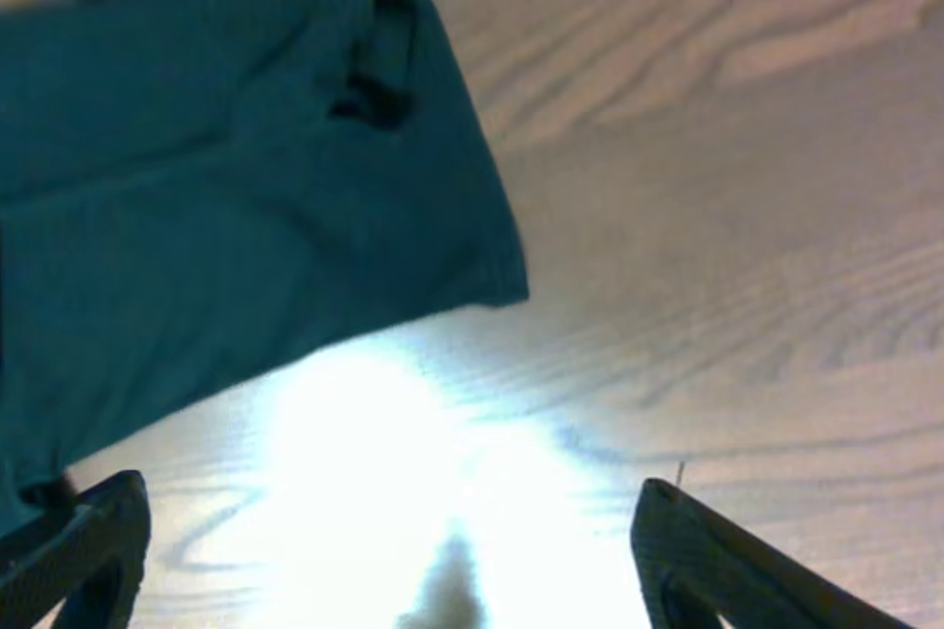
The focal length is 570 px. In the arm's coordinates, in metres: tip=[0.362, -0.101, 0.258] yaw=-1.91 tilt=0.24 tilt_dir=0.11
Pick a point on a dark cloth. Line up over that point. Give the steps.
Dark cloth: pixel (170, 189)
Where the gripper would land: (440, 280)
Gap right in the picture: about -0.176 m
Gap up in the picture: about 0.054 m
Picture right, in the arm's axes = (cos(yaw), sin(yaw)) = (cos(-1.91), sin(-1.91)) = (-0.333, -0.943)
Picture up, in the arm's axes = (-sin(yaw), cos(yaw)) = (0.943, -0.333)
Move = gap right * picture right + gap up * picture up = -0.176 * (-0.333, -0.943) + 0.054 * (0.943, -0.333) = (0.110, 0.148) m
New position = tip + move = (0.362, -0.101) + (0.110, 0.148) = (0.472, 0.047) m
Length of the move = sqrt(0.110^2 + 0.148^2) = 0.184 m
Already lined up (within 0.02 m)? 0.184 >= 0.02, so no
